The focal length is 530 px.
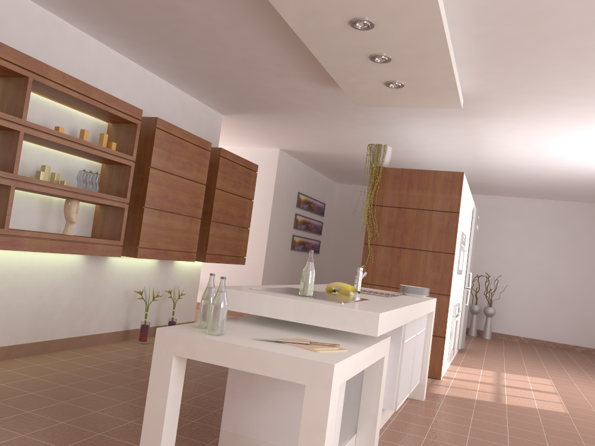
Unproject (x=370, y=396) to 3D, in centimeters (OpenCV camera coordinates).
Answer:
(37, 87, 266)

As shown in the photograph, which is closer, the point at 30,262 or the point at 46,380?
the point at 46,380

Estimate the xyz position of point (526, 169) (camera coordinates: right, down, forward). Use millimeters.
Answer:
(3017, -702, 6985)

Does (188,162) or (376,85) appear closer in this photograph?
(376,85)

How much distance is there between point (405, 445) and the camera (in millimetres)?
3023

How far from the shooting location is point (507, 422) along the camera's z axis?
3810 millimetres

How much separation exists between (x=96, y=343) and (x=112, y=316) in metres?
0.27

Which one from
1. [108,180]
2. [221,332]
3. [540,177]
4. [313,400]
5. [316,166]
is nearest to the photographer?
[313,400]

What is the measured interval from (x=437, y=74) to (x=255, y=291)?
6.91 feet

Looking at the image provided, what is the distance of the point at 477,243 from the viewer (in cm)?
949

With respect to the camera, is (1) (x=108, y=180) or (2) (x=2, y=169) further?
(1) (x=108, y=180)

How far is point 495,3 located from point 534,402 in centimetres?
338

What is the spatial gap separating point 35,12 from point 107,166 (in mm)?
1215

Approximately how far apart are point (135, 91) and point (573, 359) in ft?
23.1

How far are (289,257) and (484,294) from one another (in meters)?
3.41

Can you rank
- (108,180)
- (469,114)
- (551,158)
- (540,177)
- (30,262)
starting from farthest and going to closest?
1. (540,177)
2. (551,158)
3. (469,114)
4. (108,180)
5. (30,262)

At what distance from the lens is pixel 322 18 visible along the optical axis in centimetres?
303

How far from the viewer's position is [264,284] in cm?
773

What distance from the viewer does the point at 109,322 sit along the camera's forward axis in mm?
4720

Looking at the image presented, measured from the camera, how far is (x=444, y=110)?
4.89m

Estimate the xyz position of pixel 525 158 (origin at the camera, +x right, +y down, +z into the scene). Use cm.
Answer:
(274, -78, 636)

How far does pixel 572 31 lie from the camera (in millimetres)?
3092

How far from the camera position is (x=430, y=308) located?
3930mm
